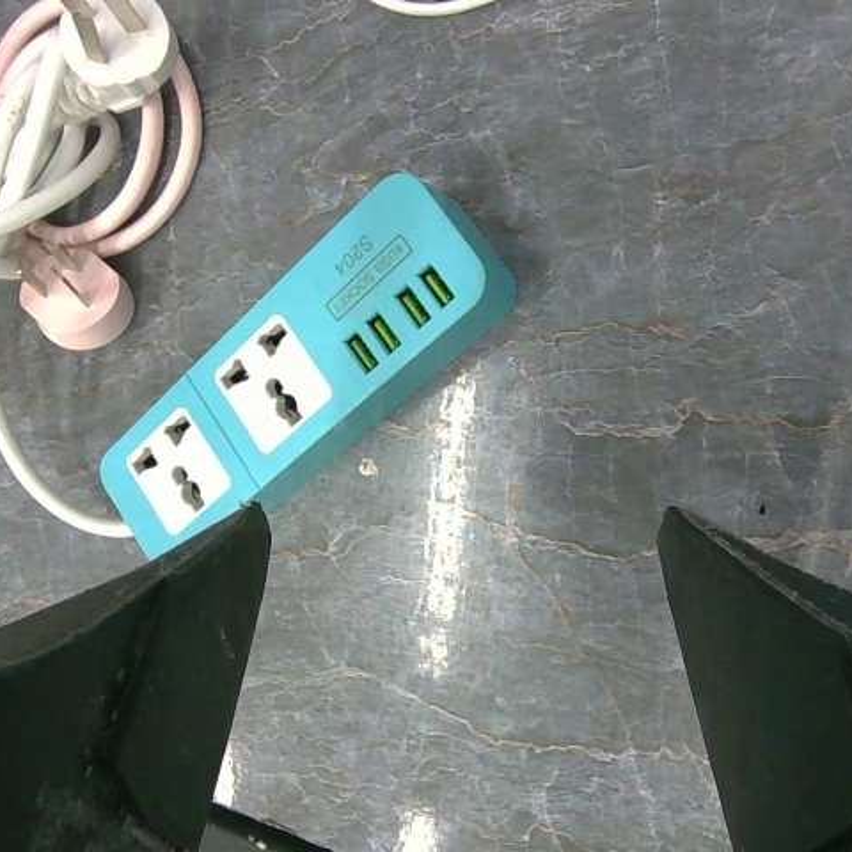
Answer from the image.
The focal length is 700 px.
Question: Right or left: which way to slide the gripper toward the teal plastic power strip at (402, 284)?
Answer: My answer: left.

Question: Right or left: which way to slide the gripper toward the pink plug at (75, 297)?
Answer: My answer: left.

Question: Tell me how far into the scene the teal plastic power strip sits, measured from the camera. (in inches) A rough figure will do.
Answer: Roughly 8 inches.

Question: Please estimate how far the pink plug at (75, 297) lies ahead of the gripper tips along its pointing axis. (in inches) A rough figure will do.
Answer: 5 inches ahead.

